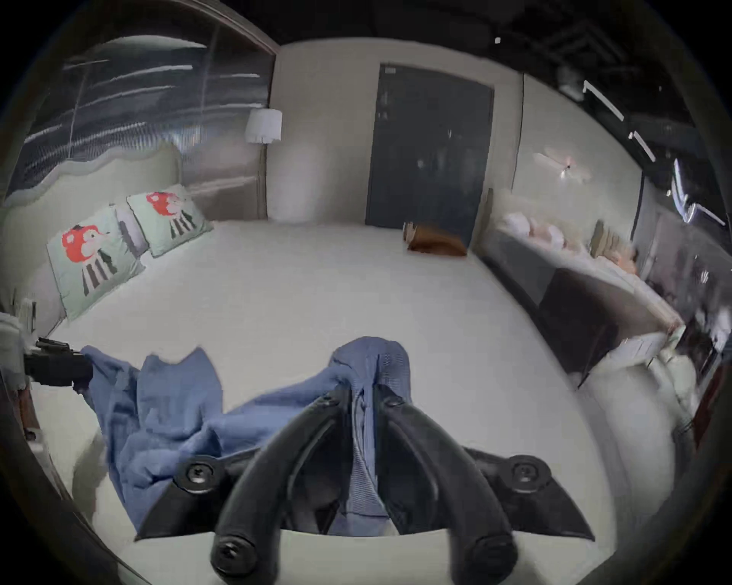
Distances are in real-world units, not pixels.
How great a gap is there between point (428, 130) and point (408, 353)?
2.721 m

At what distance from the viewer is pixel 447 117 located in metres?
1.911

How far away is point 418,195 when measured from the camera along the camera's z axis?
247.8cm

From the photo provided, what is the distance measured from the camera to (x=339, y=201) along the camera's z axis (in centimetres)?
256.2

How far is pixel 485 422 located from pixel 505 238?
2.342m

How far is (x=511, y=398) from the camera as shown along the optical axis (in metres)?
0.304

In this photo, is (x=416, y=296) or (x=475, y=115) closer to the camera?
(x=416, y=296)

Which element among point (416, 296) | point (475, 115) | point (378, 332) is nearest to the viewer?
point (378, 332)

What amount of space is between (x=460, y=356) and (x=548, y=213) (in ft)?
10.193

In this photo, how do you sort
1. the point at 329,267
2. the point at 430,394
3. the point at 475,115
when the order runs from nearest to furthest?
the point at 430,394
the point at 329,267
the point at 475,115

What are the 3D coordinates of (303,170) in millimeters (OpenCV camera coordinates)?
(-786, -1539, 2365)

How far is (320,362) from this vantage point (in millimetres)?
354

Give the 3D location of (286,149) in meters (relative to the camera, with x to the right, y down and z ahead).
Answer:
(-0.996, -1.809, 2.223)

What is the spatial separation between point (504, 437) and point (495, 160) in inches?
119.40

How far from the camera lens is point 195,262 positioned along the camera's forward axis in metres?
0.649

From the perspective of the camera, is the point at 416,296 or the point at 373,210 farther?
the point at 373,210

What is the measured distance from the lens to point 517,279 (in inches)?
67.74

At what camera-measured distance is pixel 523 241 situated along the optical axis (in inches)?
66.76

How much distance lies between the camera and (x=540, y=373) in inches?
13.84

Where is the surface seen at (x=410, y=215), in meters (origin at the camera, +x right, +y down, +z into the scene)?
(0.561, -0.997, 2.625)

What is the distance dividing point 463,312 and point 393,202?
235.7 cm

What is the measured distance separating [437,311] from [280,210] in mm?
2741

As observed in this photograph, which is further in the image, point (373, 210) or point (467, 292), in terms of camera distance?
point (373, 210)
